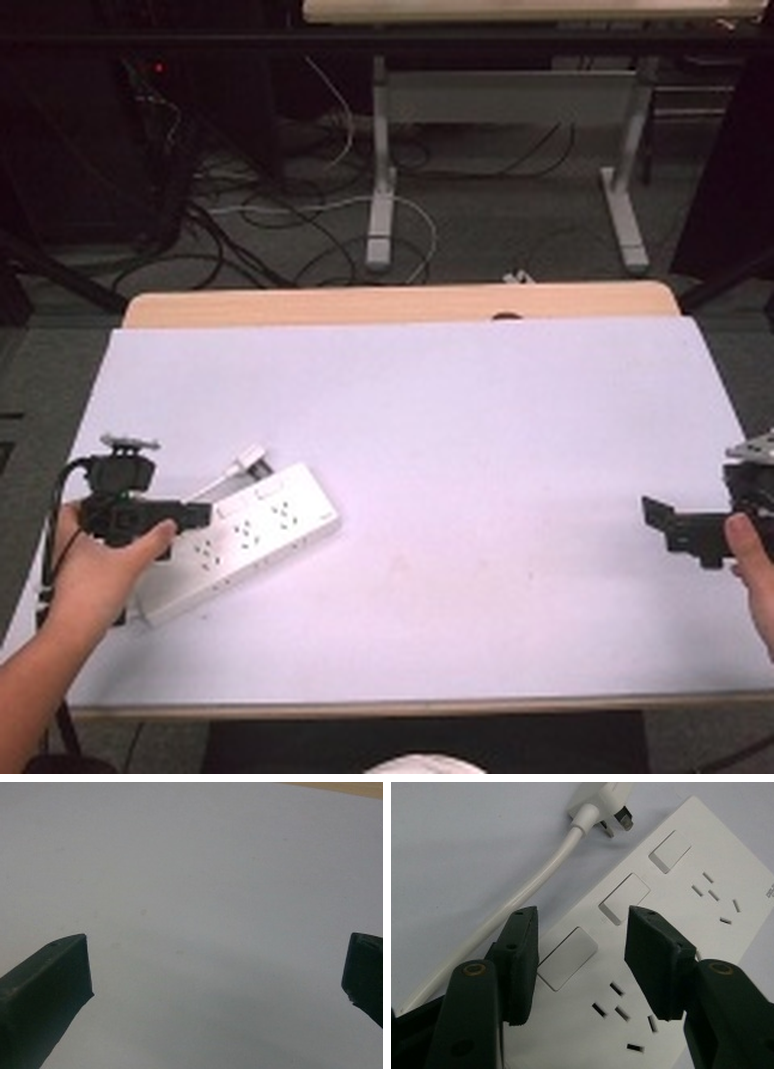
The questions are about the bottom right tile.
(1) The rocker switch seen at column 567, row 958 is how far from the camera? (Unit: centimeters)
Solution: Approximately 12 cm
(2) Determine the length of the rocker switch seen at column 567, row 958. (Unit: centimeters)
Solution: Approximately 3 cm
